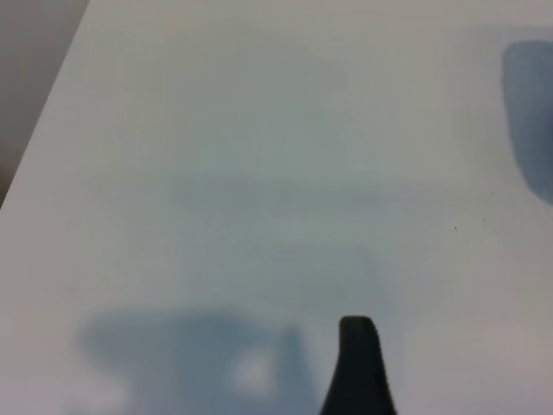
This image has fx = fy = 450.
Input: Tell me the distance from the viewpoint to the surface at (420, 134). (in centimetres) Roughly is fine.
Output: 35 cm
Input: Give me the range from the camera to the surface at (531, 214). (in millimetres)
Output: 316 mm
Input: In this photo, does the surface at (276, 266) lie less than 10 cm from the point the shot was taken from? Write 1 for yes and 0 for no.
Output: 0
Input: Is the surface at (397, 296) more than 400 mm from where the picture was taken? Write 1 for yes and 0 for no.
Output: 0
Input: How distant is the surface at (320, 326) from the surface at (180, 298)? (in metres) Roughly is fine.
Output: 0.09 m
